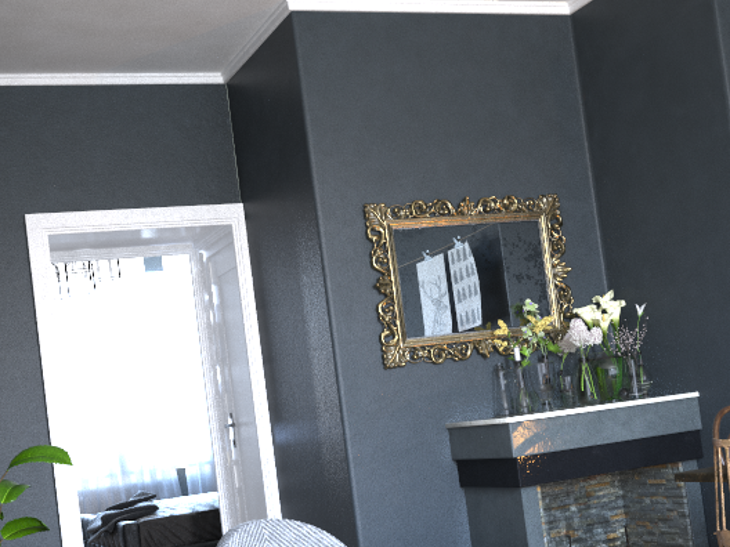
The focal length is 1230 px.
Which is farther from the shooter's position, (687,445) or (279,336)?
(279,336)

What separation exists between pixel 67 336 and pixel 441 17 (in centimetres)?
581

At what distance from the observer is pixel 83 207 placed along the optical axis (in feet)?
21.0

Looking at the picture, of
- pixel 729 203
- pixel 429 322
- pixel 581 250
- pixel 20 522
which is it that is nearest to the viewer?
pixel 20 522

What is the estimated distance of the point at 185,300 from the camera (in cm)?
1119

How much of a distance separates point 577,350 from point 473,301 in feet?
2.03

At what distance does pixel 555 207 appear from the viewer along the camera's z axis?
608 centimetres

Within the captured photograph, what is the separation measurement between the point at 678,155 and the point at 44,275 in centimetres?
315

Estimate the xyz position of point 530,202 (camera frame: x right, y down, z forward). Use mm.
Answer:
(811, -347, 6022)

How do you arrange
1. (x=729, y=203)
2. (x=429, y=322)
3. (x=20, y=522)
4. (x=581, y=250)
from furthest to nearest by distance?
(x=581, y=250) > (x=429, y=322) > (x=729, y=203) > (x=20, y=522)

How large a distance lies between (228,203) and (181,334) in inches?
182

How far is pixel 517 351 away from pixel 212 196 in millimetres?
1963

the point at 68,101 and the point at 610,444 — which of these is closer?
the point at 610,444

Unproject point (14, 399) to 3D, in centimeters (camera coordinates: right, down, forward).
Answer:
(-174, 63, 611)

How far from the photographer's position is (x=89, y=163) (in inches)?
253

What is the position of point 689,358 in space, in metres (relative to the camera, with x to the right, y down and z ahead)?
(1.49, 0.39, 5.57)

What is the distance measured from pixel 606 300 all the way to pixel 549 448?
43.0 inches

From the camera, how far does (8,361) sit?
20.1ft

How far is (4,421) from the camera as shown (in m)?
6.08

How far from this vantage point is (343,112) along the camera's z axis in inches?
227

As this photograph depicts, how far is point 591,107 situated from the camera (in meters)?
6.19

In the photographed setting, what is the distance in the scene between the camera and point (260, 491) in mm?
6897

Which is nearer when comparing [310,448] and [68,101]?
[310,448]
